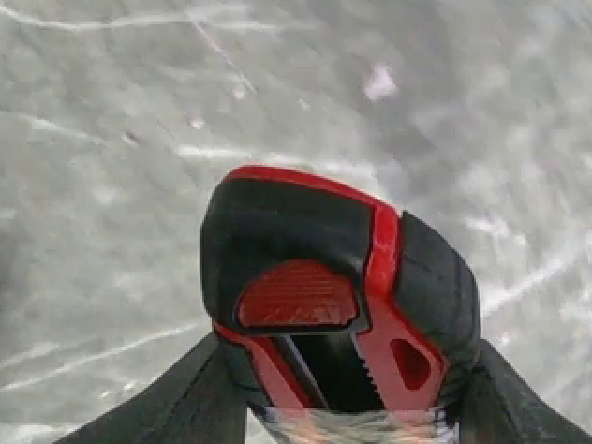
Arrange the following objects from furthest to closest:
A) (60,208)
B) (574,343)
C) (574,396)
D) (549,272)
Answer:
1. (574,396)
2. (574,343)
3. (549,272)
4. (60,208)

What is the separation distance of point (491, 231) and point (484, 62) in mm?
85

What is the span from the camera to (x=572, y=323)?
41.0cm

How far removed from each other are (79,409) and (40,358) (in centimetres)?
3.4

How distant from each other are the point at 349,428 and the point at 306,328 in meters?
0.029

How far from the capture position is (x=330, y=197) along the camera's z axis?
0.108 metres

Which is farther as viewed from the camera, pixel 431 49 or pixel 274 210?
pixel 431 49

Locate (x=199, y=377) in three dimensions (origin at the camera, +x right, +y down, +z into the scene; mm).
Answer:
(-14, 23, 118)

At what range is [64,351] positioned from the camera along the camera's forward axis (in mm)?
291

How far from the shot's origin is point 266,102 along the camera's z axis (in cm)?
25.7

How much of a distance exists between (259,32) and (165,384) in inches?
5.94

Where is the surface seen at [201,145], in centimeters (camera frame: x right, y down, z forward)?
(-2.9, -2.4, 25.8)

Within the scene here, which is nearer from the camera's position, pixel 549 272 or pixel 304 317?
pixel 304 317

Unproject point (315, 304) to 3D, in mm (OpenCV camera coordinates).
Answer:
(3, 11, 111)

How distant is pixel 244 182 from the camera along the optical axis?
0.110 m

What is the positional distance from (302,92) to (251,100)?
0.055 ft

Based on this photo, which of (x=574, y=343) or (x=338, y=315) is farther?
(x=574, y=343)

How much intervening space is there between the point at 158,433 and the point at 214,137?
0.559ft

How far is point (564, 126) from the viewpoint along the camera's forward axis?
315 millimetres

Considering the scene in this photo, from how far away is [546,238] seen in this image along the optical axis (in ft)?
1.167

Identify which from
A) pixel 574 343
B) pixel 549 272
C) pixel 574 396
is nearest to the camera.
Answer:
pixel 549 272

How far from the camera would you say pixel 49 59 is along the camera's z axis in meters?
0.224

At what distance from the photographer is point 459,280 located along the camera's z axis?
0.370 feet
